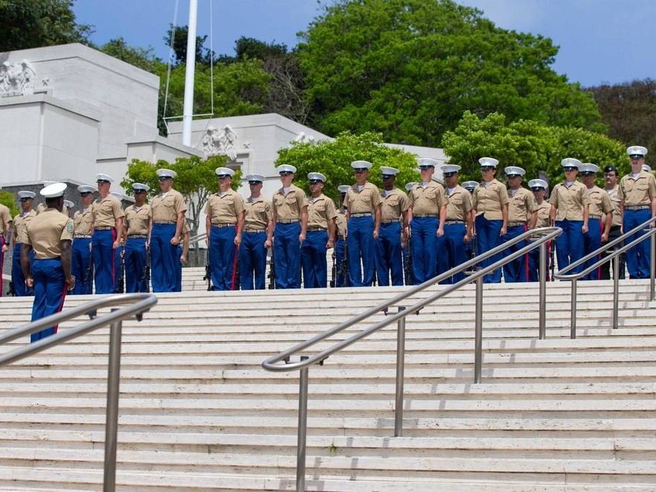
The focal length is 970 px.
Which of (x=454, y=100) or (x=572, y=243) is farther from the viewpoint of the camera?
(x=454, y=100)

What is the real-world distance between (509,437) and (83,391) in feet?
11.2

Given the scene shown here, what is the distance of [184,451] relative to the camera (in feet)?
21.2

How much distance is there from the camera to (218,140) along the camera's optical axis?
34.2 meters

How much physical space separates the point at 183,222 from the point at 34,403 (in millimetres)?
5823

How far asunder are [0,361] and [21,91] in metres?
27.8

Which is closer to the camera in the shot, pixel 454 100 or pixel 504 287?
pixel 504 287

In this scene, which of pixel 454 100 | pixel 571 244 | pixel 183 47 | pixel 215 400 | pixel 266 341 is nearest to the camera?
pixel 215 400

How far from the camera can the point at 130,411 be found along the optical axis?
7.30m

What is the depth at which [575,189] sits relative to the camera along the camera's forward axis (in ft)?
40.5

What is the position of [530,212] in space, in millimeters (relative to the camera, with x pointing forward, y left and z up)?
(12822, -2671, 447)

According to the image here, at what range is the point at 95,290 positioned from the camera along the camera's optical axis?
45.5 ft

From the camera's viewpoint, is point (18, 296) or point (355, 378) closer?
point (355, 378)

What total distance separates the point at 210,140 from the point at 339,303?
24.8 metres

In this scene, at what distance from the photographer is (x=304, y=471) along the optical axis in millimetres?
5609

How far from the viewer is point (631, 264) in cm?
1205

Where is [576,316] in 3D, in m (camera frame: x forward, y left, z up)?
(8.68, -2.22, -0.63)

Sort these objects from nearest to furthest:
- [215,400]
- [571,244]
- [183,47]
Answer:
1. [215,400]
2. [571,244]
3. [183,47]

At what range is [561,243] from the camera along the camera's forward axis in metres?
12.5

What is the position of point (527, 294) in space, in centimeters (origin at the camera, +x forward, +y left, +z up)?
(970, -199, -49)

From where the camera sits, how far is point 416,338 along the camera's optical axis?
862cm

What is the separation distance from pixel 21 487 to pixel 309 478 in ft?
6.02

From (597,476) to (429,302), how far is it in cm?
159
